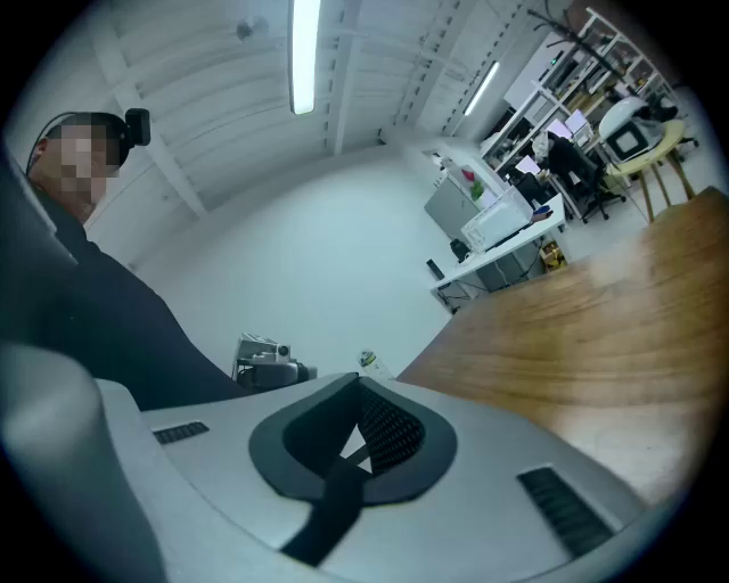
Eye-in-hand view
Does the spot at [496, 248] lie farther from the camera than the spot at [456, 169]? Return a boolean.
false
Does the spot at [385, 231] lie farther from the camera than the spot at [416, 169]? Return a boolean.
false
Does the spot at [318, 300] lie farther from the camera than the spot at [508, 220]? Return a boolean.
true
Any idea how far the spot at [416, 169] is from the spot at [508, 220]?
roughly 174 cm
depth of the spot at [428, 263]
roughly 157 cm
